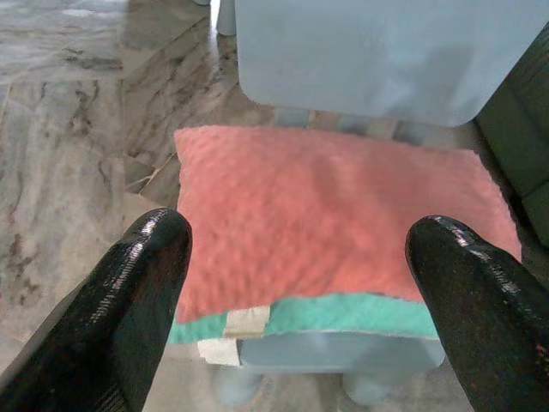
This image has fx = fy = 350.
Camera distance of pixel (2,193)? Somewhere near 87.1 centimeters.
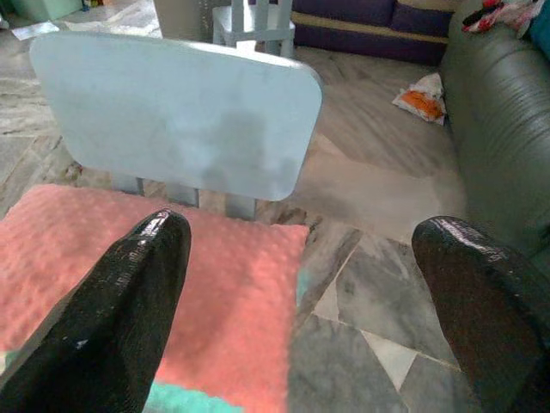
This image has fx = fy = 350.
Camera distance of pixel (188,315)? Somewhere near 39.4 centimeters.
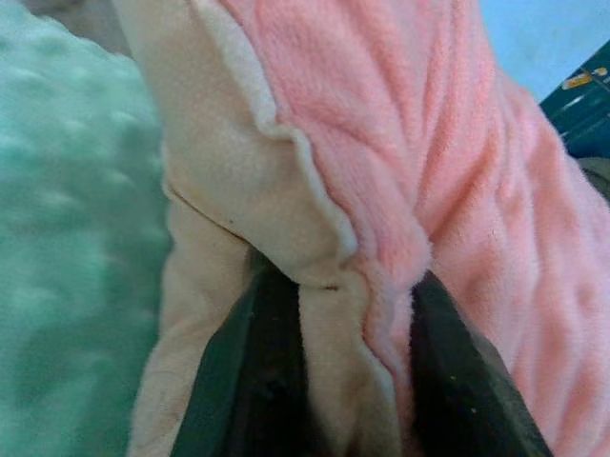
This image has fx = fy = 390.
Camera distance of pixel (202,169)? Somewhere near 7.1 centimeters.
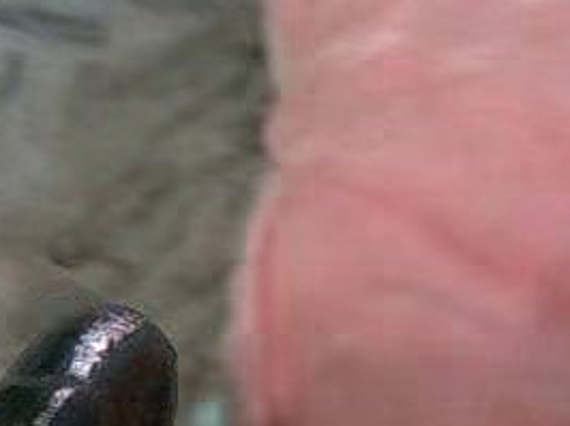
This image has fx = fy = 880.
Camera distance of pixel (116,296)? Somewhere near 78.4 centimeters.
